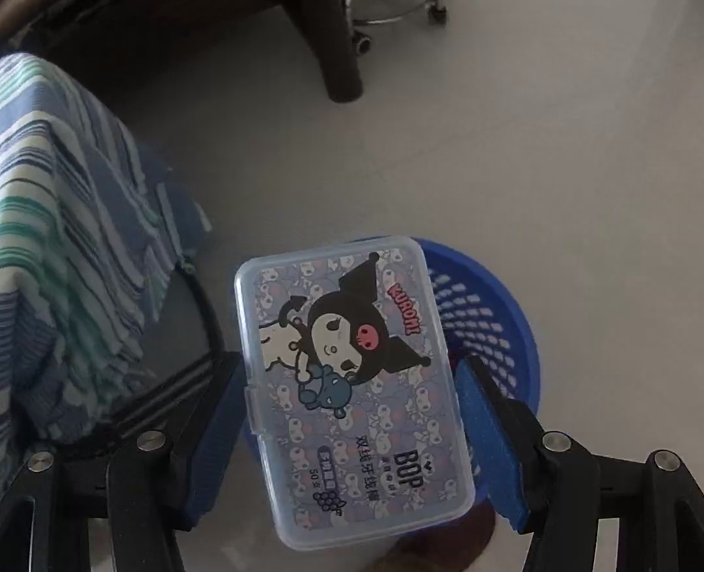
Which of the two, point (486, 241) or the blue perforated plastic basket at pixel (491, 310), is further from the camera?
point (486, 241)
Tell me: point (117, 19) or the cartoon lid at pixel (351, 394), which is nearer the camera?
cartoon lid at pixel (351, 394)
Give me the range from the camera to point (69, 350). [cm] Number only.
24.6
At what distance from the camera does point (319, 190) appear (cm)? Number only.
67.3
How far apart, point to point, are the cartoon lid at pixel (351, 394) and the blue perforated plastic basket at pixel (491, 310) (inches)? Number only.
10.8
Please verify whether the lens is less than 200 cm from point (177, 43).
Yes
